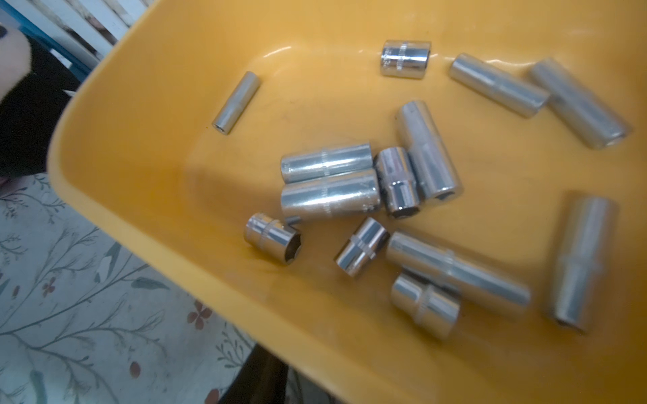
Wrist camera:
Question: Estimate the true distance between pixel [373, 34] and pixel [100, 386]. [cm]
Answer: ~24.5 cm

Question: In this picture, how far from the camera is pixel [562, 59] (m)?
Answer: ~0.111 m

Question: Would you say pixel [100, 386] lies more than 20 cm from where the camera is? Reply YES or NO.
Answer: NO

